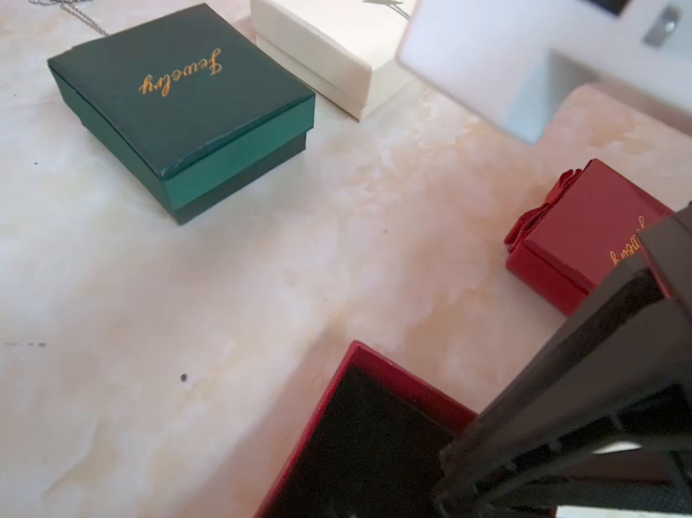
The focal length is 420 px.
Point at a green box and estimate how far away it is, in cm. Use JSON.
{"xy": [183, 101], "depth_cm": 18.1}
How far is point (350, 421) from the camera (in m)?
0.15
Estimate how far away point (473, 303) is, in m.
0.20
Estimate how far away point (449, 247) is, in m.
0.21
